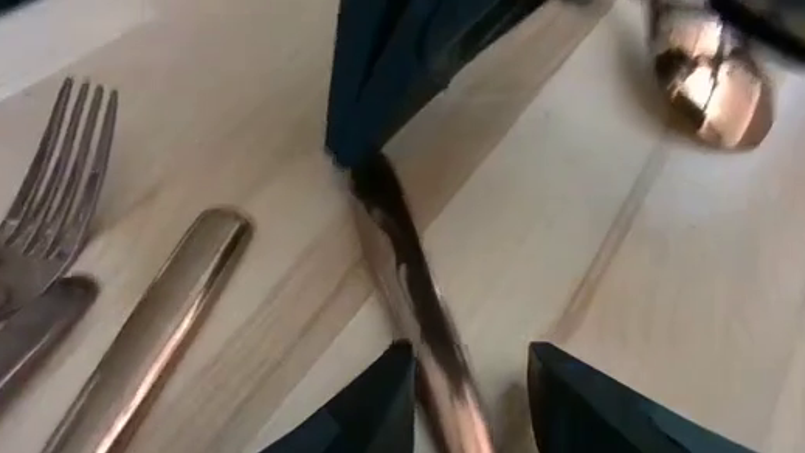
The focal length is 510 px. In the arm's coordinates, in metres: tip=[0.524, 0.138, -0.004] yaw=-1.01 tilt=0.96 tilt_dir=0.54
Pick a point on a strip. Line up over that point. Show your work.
Strip: at (419, 307)
Where the gripper would land: (470, 368)
Gap right in the picture ≈ -0.011 m
Gap up in the picture ≈ 0.014 m
Picture right, in the arm's axes = (cos(yaw), sin(yaw)) = (cos(-1.01), sin(-1.01)) = (0.532, -0.847)
Picture up, in the arm's axes = (-sin(yaw), cos(yaw)) = (0.847, 0.532)
Move = gap right * picture right + gap up * picture up = -0.011 * (0.532, -0.847) + 0.014 * (0.847, 0.532) = (0.006, 0.017) m
Goal = tip + move = (0.524, 0.138) + (0.006, 0.017) = (0.530, 0.155) m
Length of the move = sqrt(0.006^2 + 0.017^2) = 0.018 m
Lined up before moving (within 0.02 m)? 0.018 < 0.02, so yes
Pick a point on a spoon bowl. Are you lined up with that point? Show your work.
Spoon bowl: at (714, 90)
Where the gripper would land: (470, 368)
Gap right in the picture ≈ 0.080 m
Gap up in the picture ≈ 0.092 m
Picture right, in the arm's axes = (cos(yaw), sin(yaw)) = (cos(-1.01), sin(-1.01)) = (0.532, -0.847)
Picture up, in the arm's axes = (-sin(yaw), cos(yaw)) = (0.847, 0.532)
Move = gap right * picture right + gap up * picture up = 0.080 * (0.532, -0.847) + 0.092 * (0.847, 0.532) = (0.120, -0.019) m
Goal = tip + move = (0.524, 0.138) + (0.120, -0.019) = (0.644, 0.119) m
Length of the move = sqrt(0.120^2 + (-0.019)^2) = 0.121 m
Lined up (within 0.02 m)? 0.121 >= 0.02, so no
